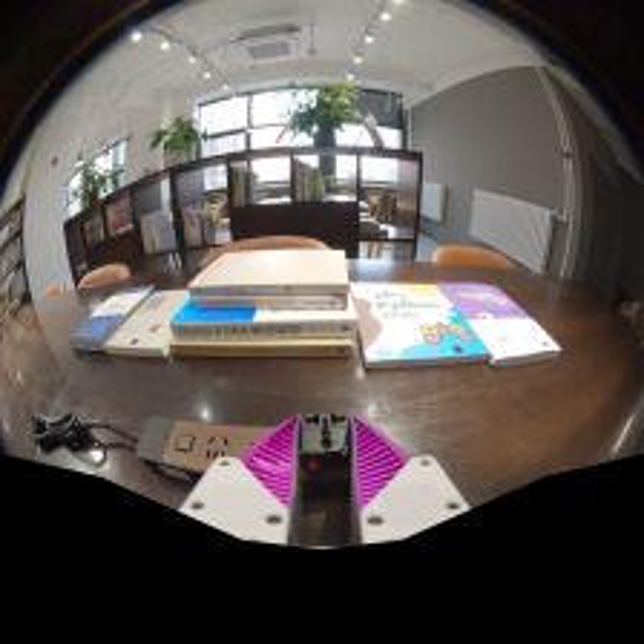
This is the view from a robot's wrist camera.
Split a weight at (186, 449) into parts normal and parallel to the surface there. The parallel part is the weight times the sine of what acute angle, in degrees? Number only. 0
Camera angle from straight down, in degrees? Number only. 58
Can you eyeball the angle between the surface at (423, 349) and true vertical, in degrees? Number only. 89
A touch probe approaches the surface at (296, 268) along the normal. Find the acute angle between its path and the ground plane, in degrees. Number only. 88
